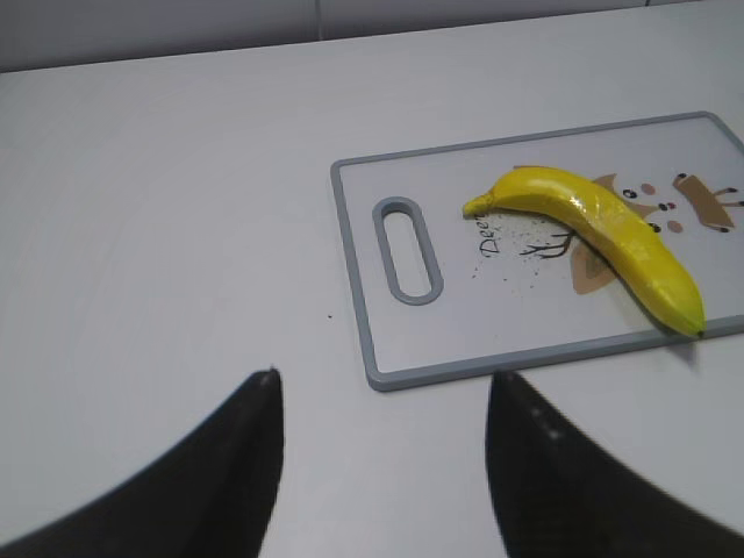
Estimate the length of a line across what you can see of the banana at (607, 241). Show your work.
True size ~ 16.2 cm
Edge pixels: (497, 181), (698, 291)
Apparent size = sqrt((698 - 497)**2 + (291 - 181)**2) = 229 px
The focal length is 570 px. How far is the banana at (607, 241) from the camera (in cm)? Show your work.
Distance = focal length * true size / apparent size = 570 * 16.2 / 229 = 40.3 cm
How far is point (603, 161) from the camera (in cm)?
50.2
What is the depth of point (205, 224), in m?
0.48
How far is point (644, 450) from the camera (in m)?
0.34
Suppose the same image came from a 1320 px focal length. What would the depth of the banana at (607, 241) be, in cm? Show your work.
Distance = focal length * true size / apparent size = 1320 * 16.2 / 229 = 93.4 cm
